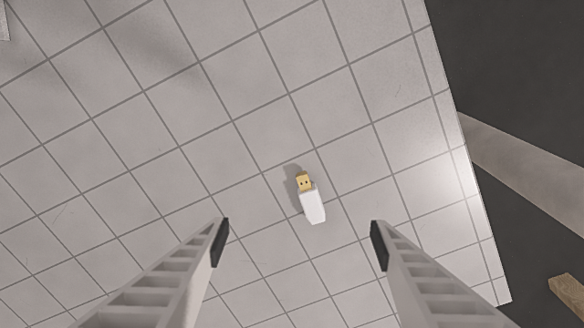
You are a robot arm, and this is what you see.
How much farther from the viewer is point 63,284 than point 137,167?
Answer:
4 cm, approximately.
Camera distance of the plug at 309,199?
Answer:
Roughly 22 cm from the viewpoint.
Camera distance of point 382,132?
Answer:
22 cm or so.
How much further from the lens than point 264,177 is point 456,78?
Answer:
It's 64 cm farther away.
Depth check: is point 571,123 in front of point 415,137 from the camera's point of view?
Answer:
no
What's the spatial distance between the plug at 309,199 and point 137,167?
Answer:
My estimate is 12 cm.
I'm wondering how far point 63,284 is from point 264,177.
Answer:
Close to 19 cm.
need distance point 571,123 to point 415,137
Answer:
Roughly 100 cm in a straight line.
